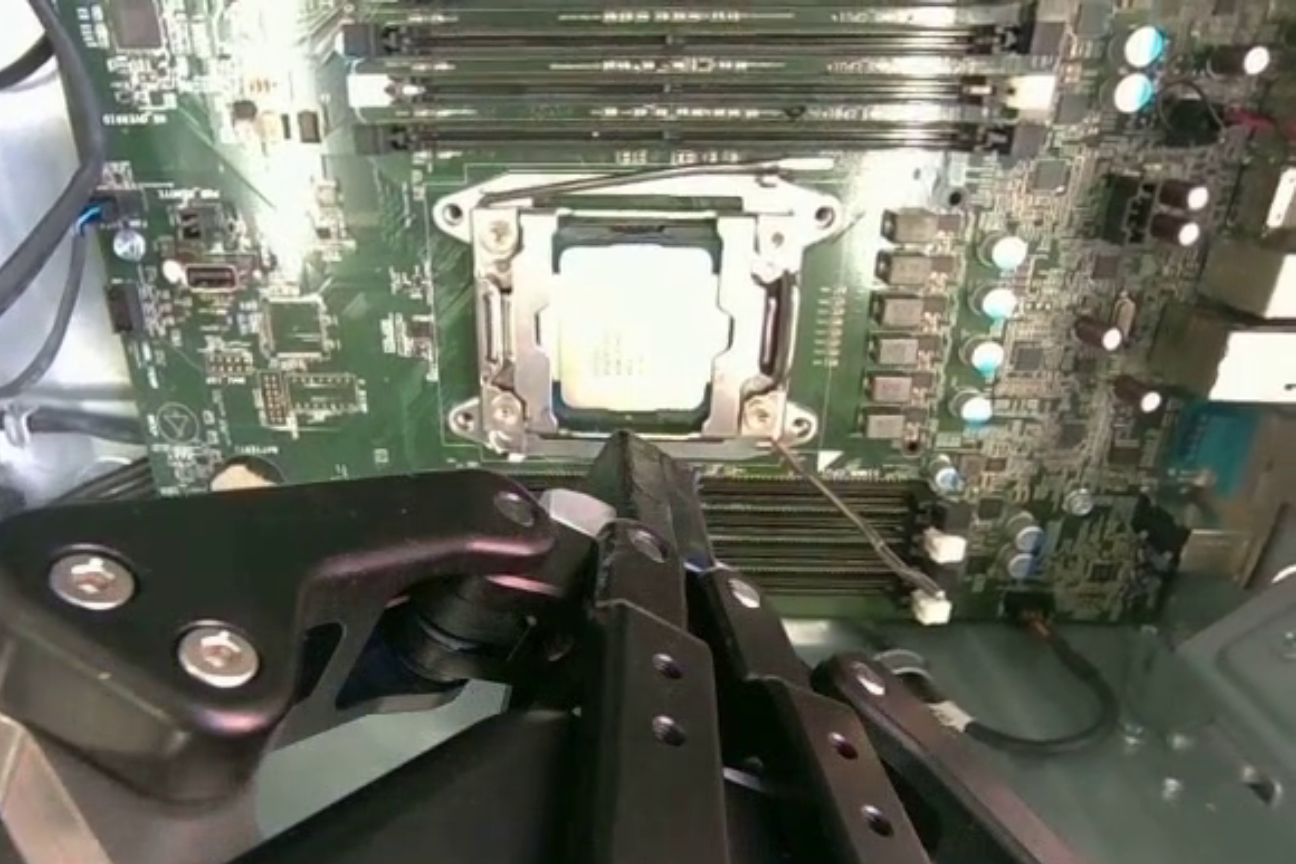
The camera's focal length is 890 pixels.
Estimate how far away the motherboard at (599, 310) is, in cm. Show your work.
Physical size ≈ 29.2 cm
Endpoints: (110, 310), (1279, 310)
Size in the image = 1279 − 110 = 1169 px
Distance = focal length × physical size ÷ size in the image = 890 × 29.2 ÷ 1169 = 22.2 cm
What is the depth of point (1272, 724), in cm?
19.1
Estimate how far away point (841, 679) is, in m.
0.115
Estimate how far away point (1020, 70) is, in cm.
19.7
